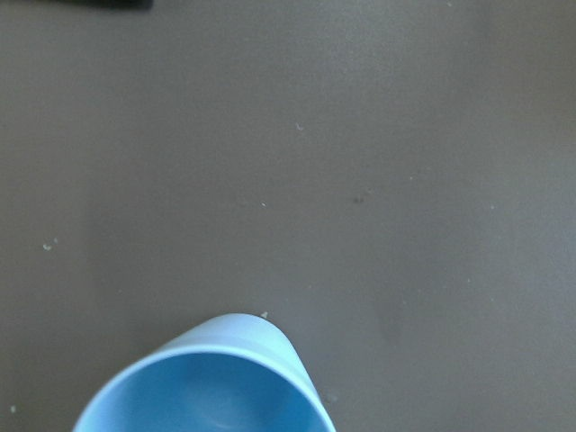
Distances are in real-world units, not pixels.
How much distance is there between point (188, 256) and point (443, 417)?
0.141 meters

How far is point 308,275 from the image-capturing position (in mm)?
195

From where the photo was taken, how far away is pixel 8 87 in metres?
0.195

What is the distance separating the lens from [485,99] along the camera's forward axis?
0.197 meters

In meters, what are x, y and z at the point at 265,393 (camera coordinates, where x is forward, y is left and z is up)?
(0.193, 0.011, -0.083)

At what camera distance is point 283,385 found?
19.3 centimetres

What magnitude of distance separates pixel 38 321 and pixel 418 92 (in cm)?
20.8

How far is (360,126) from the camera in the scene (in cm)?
19.6

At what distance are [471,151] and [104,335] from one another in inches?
7.57

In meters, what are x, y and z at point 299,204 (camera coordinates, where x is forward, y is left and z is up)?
(0.196, -0.005, 0.005)

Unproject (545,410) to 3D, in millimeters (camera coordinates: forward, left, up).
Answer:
(196, -121, -93)

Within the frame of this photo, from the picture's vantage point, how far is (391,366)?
19.5cm

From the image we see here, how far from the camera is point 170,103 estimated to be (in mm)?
195

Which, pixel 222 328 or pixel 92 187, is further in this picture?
pixel 92 187

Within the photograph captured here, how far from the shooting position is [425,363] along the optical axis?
0.195 m

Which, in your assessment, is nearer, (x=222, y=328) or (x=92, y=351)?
(x=222, y=328)

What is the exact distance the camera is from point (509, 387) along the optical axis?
19.6cm

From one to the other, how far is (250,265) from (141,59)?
0.109 m

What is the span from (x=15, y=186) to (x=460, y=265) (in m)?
0.212

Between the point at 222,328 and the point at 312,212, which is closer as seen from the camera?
the point at 222,328
